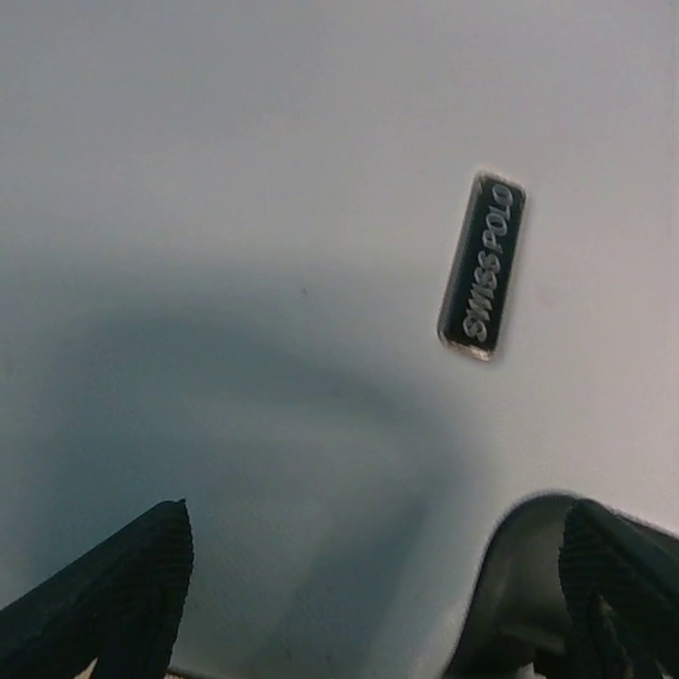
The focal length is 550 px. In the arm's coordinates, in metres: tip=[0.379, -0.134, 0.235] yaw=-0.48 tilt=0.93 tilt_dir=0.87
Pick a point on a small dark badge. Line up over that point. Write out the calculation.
Small dark badge: at (484, 263)
Spot straight below the gripper: (357, 538)
Offset right in the image ≈ 0.032 m
Offset up in the image ≈ 0.066 m
Image right, in the arm's axes = (cos(yaw), sin(yaw)) = (cos(-0.48), sin(-0.48)) = (0.887, -0.462)
Image up, in the arm's axes = (-sin(yaw), cos(yaw)) = (0.462, 0.887)
Move = offset right × image right + offset up × image up = 0.032 × (0.887, -0.462) + 0.066 × (0.462, 0.887) = (0.059, 0.044) m
Goal = tip + move = (0.379, -0.134) + (0.059, 0.044) = (0.438, -0.090) m
Distance to move = √(0.059² + 0.044²) = 0.074 m
Already lined up (within 0.02 m)? 0.074 ≥ 0.02, so no
